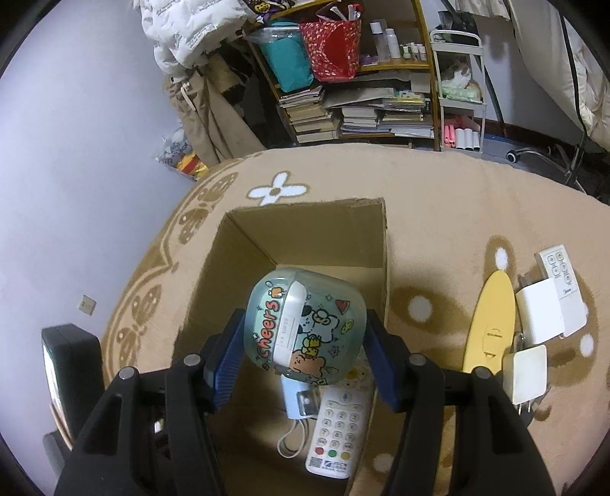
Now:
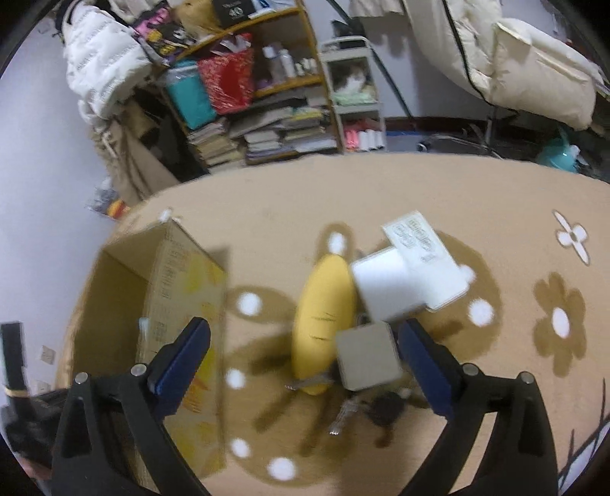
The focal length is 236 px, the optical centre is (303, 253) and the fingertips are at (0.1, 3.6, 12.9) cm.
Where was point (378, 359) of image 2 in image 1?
[536, 377]
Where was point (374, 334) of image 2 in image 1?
[538, 355]
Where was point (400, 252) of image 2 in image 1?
[554, 282]
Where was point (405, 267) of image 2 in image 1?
[557, 297]
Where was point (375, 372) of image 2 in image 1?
[533, 389]
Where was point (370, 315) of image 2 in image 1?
[527, 335]
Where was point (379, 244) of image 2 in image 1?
[532, 268]
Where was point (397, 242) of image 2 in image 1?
[550, 271]
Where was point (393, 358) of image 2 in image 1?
[545, 377]
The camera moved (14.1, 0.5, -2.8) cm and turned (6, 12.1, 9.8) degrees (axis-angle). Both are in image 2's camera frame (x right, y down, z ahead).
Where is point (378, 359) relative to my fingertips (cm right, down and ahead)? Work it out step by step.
In image 1: (536, 377)
Lens distortion: too large to triangulate
Depth by eye ≈ 16.6 cm
Right of the camera ≈ 5.9 cm
Down from the camera ≈ 8.3 cm
Offset = (right, down, depth) - fingertips = (5.9, 8.3, 16.6) - (0.1, 3.6, 12.9) = (5.8, 4.7, 3.7) cm
Is that point where the fingertips would close? no
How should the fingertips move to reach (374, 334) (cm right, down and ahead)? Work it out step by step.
In image 1: (538, 355)
Lens distortion: too large to triangulate
Depth by eye ≈ 17.7 cm
Right of the camera ≈ 5.8 cm
Down from the camera ≈ 6.5 cm
Offset = (right, down, depth) - fingertips = (5.8, 6.5, 17.7) - (0.1, 3.6, 12.9) = (5.7, 2.9, 4.8) cm
Is that point where the fingertips would close? no
